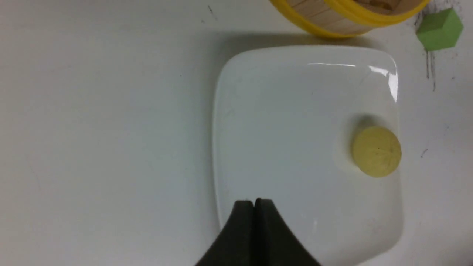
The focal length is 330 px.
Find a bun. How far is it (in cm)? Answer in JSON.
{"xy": [375, 151], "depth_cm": 35.2}
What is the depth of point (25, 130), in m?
0.227
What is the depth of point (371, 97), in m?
0.387
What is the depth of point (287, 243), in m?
0.086
